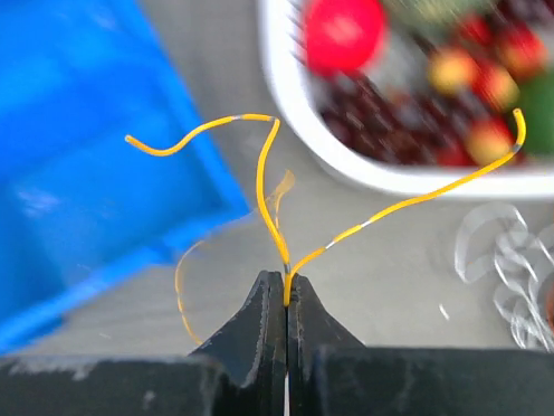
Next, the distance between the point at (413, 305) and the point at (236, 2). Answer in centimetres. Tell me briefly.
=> The estimated distance from the point at (236, 2) to the point at (413, 305) is 33.7 cm.
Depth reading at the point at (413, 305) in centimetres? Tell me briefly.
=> Looking through the camera, the point at (413, 305) is about 40.2 cm away.
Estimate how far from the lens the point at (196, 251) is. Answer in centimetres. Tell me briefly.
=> Measured from the camera, the point at (196, 251) is 40.6 cm away.
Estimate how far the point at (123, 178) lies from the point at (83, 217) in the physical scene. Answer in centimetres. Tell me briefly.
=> The point at (83, 217) and the point at (123, 178) sit about 5.1 cm from each other.
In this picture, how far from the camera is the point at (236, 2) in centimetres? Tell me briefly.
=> The z-distance from the camera to the point at (236, 2) is 43.7 cm.
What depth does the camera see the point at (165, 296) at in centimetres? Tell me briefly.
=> Along the camera's viewing axis, the point at (165, 296) is 40.1 cm out.
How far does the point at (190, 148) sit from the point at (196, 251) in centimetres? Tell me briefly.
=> The point at (196, 251) and the point at (190, 148) sit about 9.6 cm from each other.
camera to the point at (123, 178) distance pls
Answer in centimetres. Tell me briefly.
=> Looking through the camera, the point at (123, 178) is about 41.2 cm away.
